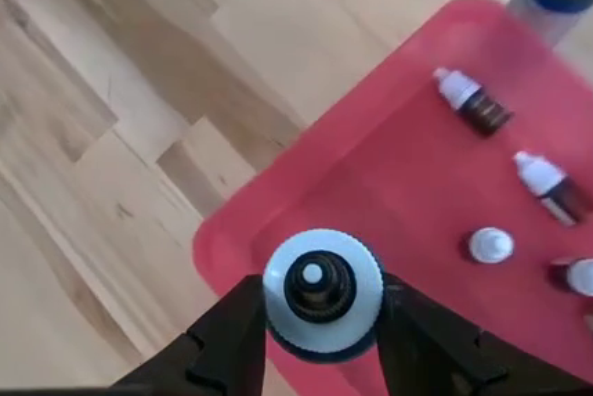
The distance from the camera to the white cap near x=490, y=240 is 9 inches.
